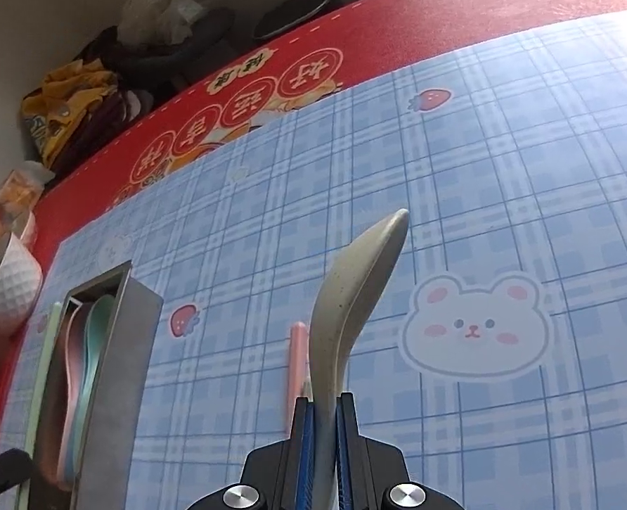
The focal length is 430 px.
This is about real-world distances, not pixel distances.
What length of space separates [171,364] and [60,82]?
0.960 meters

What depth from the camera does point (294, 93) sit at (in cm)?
38.6

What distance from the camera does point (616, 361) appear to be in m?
0.133

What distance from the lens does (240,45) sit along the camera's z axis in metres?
1.173

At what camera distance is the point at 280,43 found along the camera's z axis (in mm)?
490

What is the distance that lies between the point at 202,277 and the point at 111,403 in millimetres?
107

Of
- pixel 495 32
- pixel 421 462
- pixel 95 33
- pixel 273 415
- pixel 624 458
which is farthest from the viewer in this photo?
pixel 95 33

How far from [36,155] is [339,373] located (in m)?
1.128

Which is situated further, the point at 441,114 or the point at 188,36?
the point at 188,36

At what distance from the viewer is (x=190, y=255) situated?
322 millimetres

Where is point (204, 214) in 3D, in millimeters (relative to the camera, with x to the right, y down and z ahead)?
(-88, -34, 344)

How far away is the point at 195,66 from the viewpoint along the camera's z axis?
1139 millimetres

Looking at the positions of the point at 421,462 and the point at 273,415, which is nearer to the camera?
the point at 421,462

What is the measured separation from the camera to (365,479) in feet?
0.259

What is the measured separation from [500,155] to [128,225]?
35.4cm

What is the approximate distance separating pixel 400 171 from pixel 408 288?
0.268 ft

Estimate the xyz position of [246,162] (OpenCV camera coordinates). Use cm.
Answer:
(-5.5, -7.7, 35.2)

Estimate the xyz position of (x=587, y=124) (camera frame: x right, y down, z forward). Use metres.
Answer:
(0.150, -0.077, 0.200)

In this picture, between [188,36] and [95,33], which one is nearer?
[188,36]

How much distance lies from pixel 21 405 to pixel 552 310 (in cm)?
47.8

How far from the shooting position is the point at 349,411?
103 millimetres

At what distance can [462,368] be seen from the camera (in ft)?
0.551

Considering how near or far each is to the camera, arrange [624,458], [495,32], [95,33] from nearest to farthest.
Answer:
[624,458], [495,32], [95,33]
